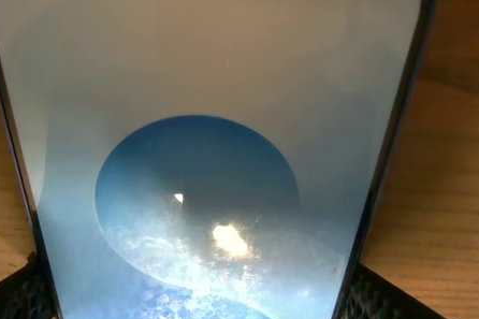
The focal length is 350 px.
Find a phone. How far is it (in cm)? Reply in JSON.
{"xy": [205, 81], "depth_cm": 6.2}
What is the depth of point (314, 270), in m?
0.080
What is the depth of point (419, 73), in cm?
6.9
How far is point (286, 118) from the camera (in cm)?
6.5
